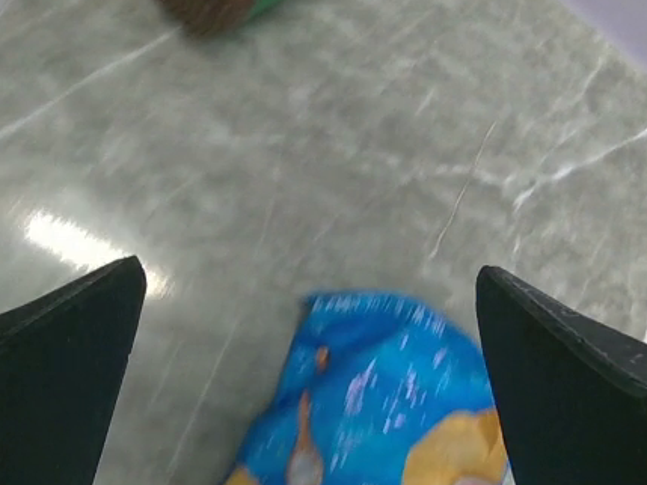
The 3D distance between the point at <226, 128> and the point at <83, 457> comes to 9.4 inches.
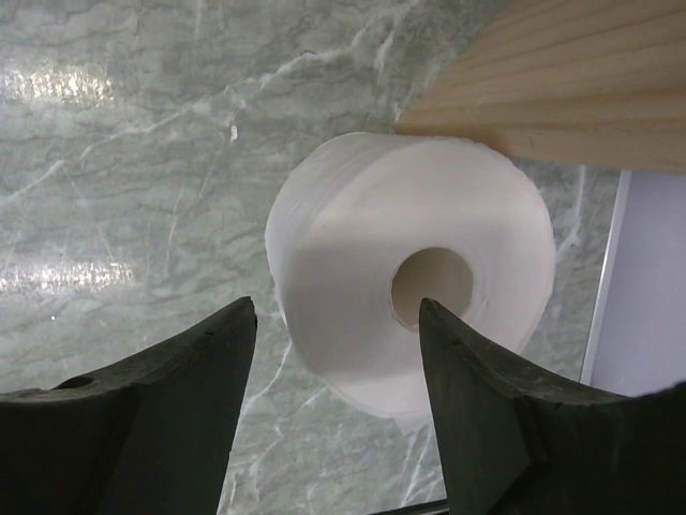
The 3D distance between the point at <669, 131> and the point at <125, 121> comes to 8.5 inches.
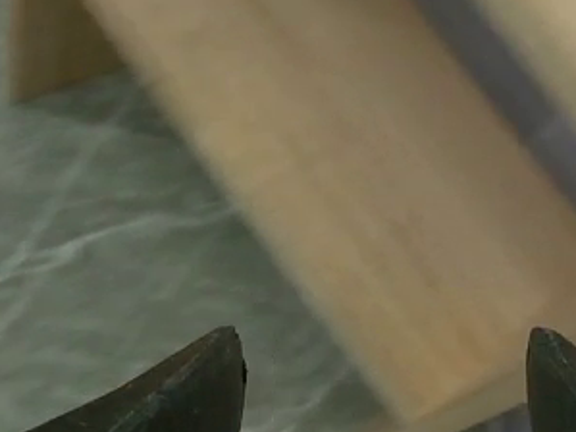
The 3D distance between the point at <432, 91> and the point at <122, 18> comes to 7.8 inches.
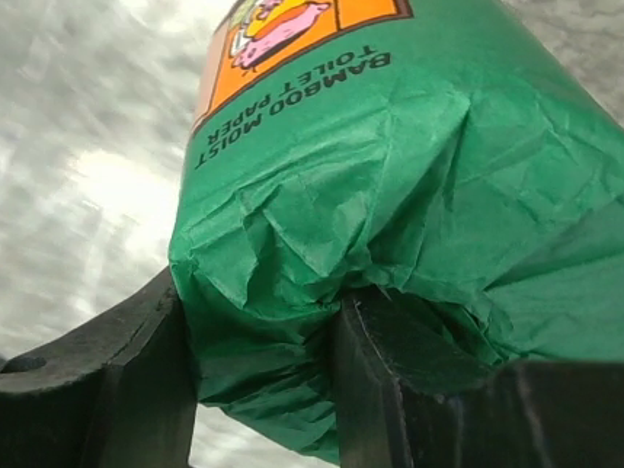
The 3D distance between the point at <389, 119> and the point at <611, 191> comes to 1.6 inches.
